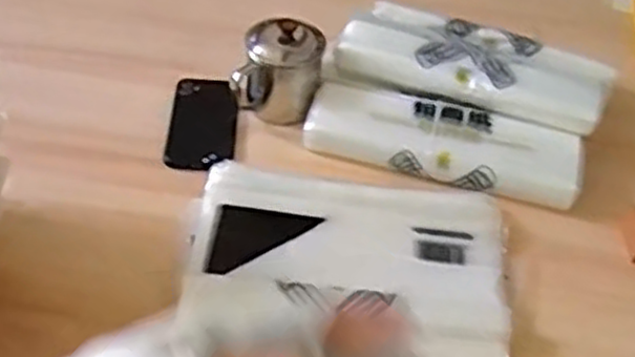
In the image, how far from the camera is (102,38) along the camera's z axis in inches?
39.46

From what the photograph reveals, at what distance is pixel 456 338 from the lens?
0.69 meters

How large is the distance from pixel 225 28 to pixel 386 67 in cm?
27.6

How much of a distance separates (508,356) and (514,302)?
2.65 inches

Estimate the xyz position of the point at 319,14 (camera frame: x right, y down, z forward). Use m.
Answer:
(0.002, -0.226, 1.090)

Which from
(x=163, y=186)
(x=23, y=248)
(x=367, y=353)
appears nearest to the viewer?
(x=367, y=353)

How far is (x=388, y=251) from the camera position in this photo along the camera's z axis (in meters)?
0.76

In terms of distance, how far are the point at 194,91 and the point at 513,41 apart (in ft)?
1.23

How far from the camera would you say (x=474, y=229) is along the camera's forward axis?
79.4cm

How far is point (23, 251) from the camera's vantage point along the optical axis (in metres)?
0.72

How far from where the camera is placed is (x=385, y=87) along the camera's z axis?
2.876 feet

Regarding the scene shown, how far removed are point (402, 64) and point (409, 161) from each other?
109 millimetres

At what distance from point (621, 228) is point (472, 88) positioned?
0.21 m

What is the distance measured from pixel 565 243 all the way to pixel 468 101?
180 mm

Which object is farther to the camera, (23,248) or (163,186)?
(163,186)

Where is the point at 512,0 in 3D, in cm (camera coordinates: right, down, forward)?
(27.1, -24.8, 111.8)

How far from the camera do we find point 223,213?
790mm

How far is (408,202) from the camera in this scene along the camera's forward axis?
2.689ft

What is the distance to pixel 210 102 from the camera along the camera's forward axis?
2.941 ft

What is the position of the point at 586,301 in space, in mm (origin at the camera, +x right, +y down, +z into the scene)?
(253, 117, 758)

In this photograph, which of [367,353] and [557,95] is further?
[557,95]

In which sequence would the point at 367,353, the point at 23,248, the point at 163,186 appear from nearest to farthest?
the point at 367,353
the point at 23,248
the point at 163,186
